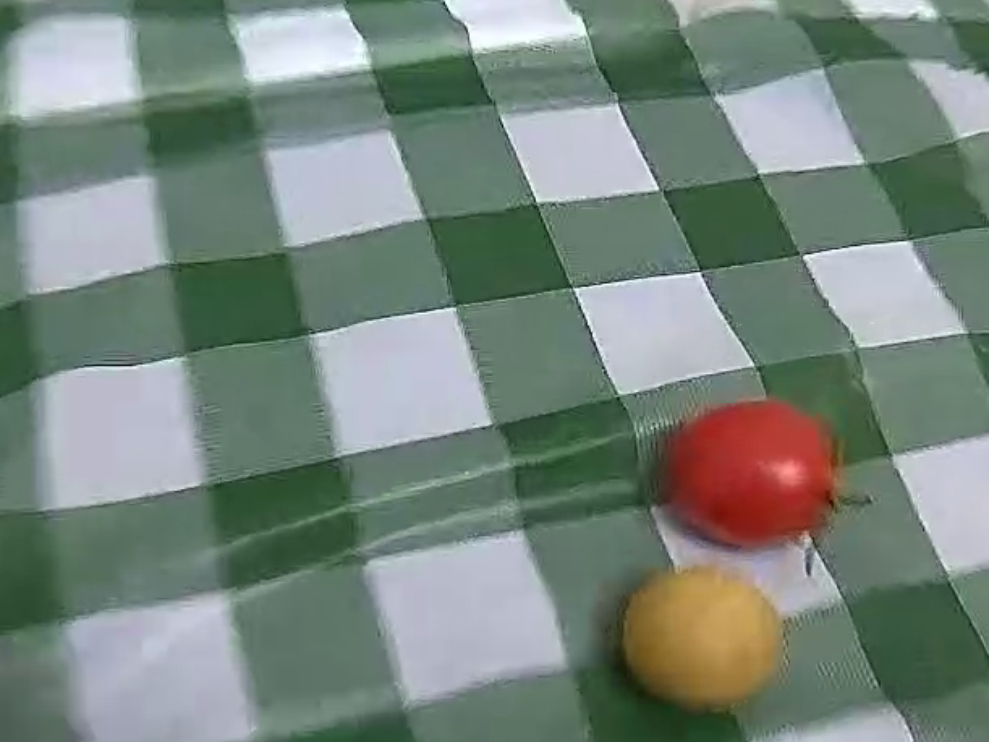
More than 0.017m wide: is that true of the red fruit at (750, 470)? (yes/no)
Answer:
Yes
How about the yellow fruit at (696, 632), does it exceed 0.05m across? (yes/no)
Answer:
No
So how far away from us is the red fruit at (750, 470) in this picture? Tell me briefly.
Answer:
About 0.238m.
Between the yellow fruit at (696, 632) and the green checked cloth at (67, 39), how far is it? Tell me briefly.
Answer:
It's about 0.230m.
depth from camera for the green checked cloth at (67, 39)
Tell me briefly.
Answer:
Maybe 0.298m.
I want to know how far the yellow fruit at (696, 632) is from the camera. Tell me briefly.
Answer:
0.220m.
